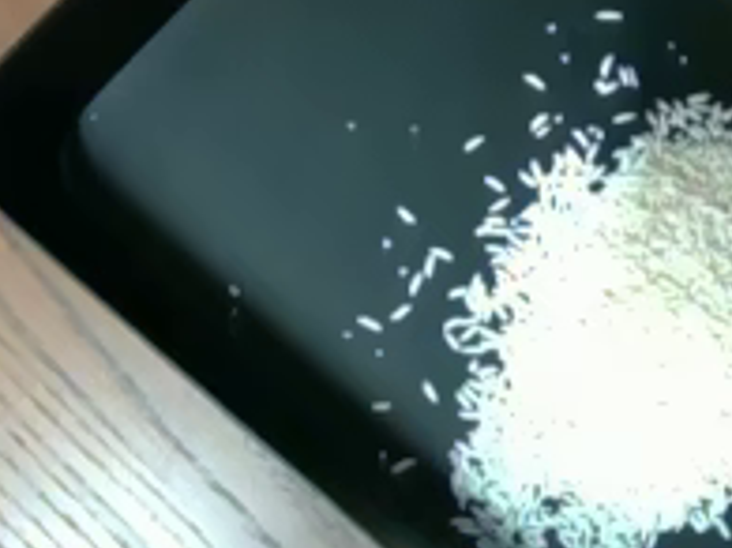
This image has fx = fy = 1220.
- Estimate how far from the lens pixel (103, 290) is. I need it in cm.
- 34.9 cm
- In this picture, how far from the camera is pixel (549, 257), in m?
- 0.342 m
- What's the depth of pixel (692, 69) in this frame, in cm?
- 33.9 cm
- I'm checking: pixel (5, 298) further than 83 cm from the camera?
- no
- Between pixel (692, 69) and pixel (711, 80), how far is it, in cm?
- 0.6 cm
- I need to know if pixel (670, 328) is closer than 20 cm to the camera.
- no
